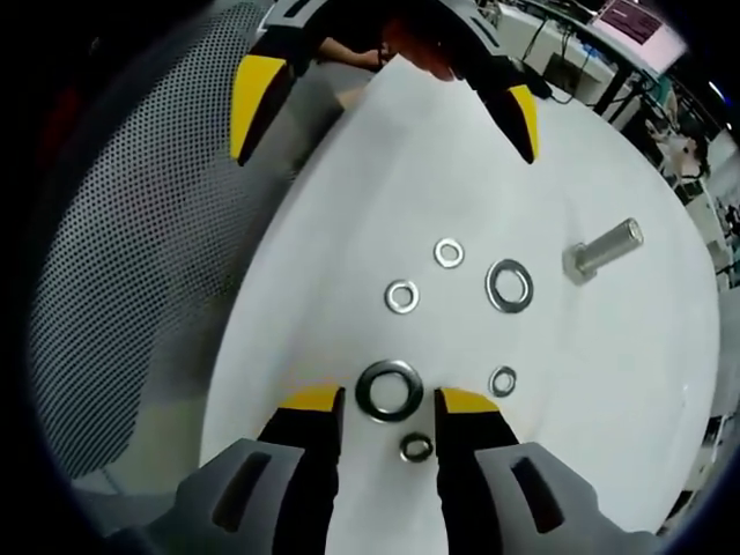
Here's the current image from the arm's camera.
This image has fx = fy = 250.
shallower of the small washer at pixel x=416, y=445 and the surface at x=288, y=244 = small washer at pixel x=416, y=445
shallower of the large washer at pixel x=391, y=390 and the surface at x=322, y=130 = large washer at pixel x=391, y=390
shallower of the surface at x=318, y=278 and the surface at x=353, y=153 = surface at x=318, y=278
